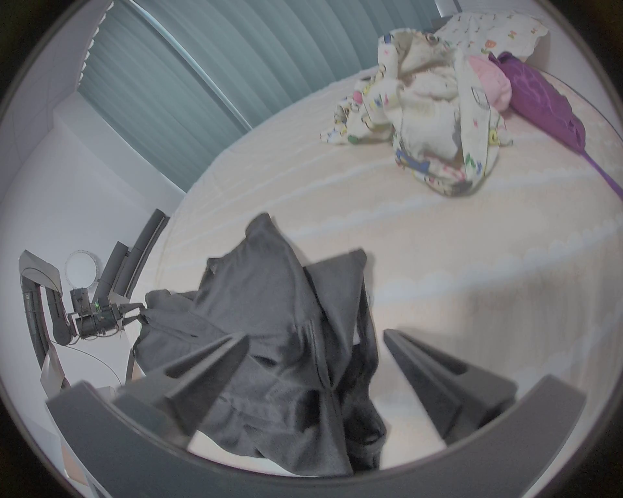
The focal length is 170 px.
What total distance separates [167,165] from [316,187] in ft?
8.559

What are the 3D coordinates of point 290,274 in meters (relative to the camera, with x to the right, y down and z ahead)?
(-0.020, 0.024, 0.160)

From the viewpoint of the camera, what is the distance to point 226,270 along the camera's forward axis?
221mm

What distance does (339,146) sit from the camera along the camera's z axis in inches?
9.96

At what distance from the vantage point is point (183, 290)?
0.960 ft

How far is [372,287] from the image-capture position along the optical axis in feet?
0.407

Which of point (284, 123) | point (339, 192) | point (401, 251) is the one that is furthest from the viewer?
point (284, 123)

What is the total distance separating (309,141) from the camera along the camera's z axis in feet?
1.080

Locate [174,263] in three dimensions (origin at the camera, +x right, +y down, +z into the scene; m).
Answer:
(-0.400, 0.040, 0.410)

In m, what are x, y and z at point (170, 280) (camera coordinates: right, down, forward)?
(-0.377, 0.083, 0.366)

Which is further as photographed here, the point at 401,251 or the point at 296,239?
the point at 296,239

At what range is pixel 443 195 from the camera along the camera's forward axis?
4.92 inches

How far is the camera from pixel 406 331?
9.6 cm

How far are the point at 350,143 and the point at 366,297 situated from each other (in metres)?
0.233

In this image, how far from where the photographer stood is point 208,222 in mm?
395

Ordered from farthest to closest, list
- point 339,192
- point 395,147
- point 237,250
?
point 237,250 → point 339,192 → point 395,147

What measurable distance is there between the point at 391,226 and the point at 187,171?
2569 mm

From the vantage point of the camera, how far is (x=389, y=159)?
0.181 m

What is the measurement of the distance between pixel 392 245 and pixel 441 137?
10.6 centimetres

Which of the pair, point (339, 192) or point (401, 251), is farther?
point (339, 192)

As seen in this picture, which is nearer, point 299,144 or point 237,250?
point 237,250

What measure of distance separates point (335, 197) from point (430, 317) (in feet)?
0.506

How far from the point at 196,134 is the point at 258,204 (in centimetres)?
192.1
